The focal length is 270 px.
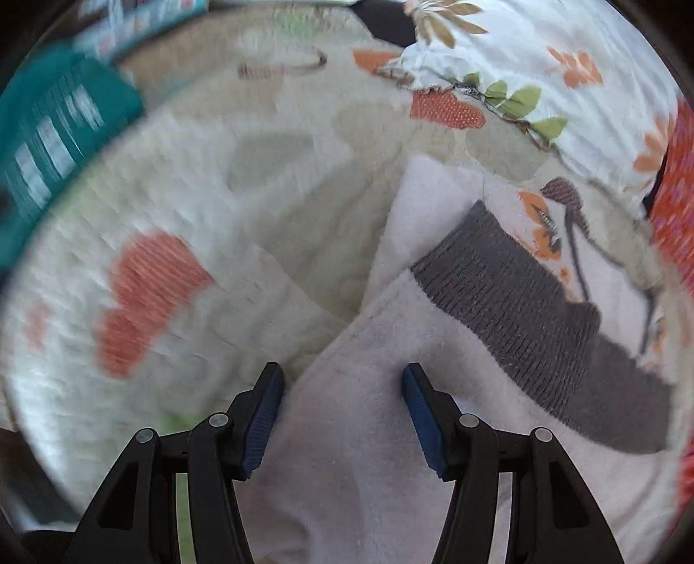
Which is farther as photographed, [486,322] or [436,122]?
[436,122]

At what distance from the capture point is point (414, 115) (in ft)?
0.66

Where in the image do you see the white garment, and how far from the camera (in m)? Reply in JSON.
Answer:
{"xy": [390, 455], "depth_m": 0.101}

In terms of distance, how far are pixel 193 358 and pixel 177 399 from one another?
23 millimetres

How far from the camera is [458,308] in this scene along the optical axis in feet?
0.39

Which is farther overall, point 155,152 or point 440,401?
point 155,152

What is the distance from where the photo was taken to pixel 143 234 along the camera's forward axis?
0.14 meters

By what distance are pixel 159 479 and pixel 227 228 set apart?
0.13 m

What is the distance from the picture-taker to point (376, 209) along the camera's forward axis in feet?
0.53

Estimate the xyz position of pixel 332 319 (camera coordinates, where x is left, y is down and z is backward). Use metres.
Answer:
(0.005, 0.010, -0.135)

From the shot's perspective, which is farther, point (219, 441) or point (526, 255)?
point (526, 255)

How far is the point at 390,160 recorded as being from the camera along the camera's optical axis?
0.18m

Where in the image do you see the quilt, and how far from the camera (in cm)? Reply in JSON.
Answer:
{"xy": [194, 208], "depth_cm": 14.9}

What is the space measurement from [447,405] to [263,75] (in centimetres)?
33.4

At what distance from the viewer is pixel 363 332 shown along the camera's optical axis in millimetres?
118

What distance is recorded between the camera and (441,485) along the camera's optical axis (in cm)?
9.6

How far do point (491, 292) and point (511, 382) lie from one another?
47 millimetres

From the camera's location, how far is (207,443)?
61 millimetres

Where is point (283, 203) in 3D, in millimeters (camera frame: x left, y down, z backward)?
(35, -58, -152)
